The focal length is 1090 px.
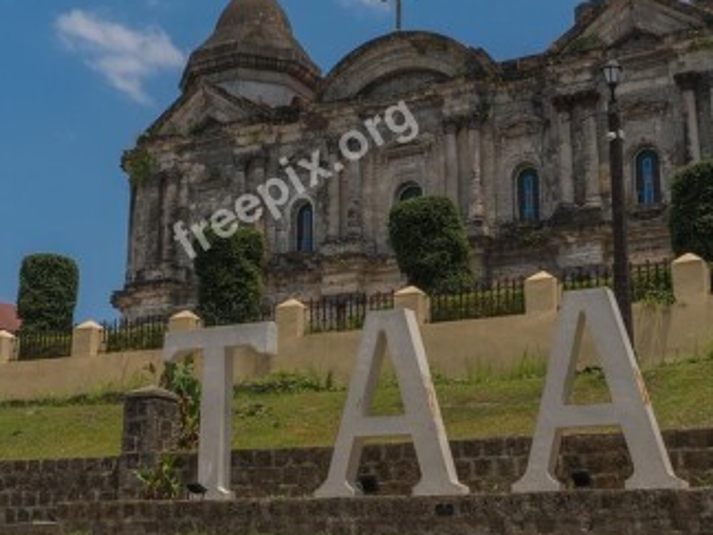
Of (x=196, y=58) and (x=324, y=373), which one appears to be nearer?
(x=324, y=373)

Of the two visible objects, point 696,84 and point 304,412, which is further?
point 696,84

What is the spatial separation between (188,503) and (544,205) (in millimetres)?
24733

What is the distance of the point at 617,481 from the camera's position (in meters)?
14.2

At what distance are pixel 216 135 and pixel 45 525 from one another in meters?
29.0

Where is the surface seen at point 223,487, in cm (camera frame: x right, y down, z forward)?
(-177, 292, 1449)

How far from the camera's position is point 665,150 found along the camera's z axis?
114ft

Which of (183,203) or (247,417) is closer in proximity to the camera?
(247,417)

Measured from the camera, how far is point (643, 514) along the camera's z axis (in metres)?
11.4

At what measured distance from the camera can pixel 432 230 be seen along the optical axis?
102 ft

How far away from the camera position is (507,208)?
3721 cm

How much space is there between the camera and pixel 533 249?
116 feet

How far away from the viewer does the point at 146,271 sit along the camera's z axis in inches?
1647

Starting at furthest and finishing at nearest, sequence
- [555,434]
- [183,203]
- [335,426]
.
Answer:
[183,203]
[335,426]
[555,434]

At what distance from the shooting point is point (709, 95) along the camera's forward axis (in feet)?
112

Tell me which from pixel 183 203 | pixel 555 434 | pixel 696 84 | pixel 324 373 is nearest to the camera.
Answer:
pixel 555 434

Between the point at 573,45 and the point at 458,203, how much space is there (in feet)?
21.5

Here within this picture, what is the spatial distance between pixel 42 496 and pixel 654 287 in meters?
12.6

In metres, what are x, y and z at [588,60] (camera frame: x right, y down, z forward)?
(7.75, -6.92, 36.31)

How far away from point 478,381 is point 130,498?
28.2 ft

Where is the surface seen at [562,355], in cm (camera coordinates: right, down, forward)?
(241, 103, 1279)

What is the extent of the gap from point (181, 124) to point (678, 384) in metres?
28.6

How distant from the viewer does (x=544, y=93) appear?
37306 millimetres
